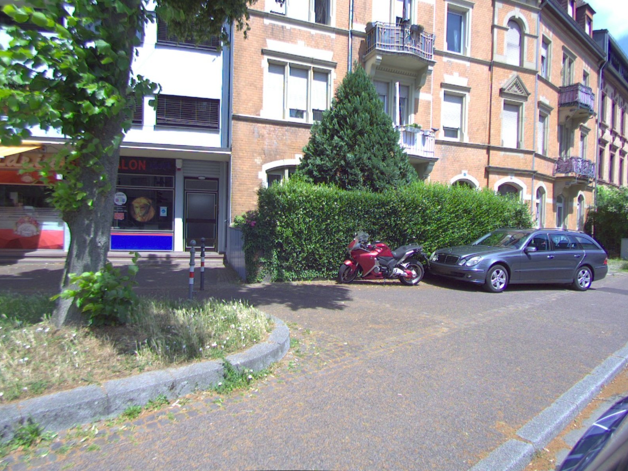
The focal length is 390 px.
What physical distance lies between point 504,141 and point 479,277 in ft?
33.5

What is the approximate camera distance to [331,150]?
10491 mm

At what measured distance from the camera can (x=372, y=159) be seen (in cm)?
1038

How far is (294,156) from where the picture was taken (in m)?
13.3

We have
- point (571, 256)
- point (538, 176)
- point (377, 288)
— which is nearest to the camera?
point (377, 288)

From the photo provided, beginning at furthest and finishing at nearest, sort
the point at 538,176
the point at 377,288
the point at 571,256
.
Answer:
the point at 538,176 → the point at 571,256 → the point at 377,288

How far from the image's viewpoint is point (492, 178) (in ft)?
54.7

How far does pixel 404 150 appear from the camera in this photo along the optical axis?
13.7 m

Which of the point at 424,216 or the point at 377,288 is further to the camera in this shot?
the point at 424,216

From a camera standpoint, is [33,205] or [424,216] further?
[33,205]

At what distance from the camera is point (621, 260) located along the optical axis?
19.9 metres

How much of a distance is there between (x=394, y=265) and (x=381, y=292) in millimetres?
1244

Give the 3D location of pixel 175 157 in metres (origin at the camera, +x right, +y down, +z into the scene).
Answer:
(-4.73, -2.56, 13.03)

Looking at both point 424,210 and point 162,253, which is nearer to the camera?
point 424,210

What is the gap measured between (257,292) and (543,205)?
16.9 meters

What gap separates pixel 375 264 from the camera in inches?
353

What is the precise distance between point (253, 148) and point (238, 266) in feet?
14.4

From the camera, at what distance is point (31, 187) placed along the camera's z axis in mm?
19108

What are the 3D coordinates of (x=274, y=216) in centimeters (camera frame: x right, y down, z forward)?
(-89, -40, 874)

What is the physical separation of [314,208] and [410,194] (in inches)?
109

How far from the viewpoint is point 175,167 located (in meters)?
13.0

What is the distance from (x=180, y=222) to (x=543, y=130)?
17.0m

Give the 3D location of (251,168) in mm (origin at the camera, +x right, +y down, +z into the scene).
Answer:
(-2090, -2121, 12743)
